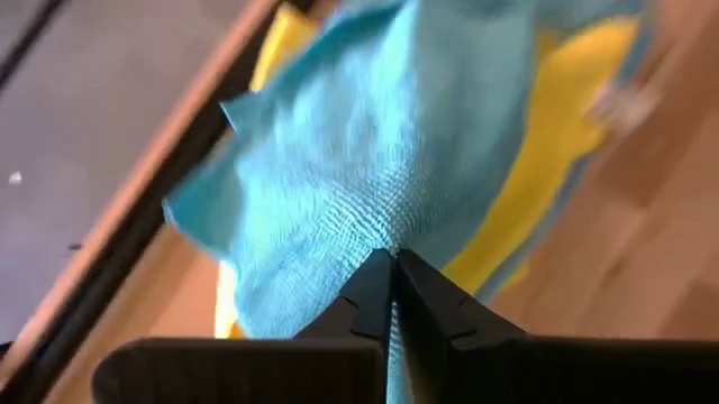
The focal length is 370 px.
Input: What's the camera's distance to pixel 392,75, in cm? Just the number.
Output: 15.1
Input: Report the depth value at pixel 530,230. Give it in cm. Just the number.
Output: 20.2
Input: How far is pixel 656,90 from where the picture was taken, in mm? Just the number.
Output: 242
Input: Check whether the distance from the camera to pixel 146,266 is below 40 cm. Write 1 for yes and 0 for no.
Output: 1
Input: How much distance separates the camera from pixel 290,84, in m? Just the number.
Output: 0.193
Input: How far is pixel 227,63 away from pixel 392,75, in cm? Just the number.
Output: 16.2
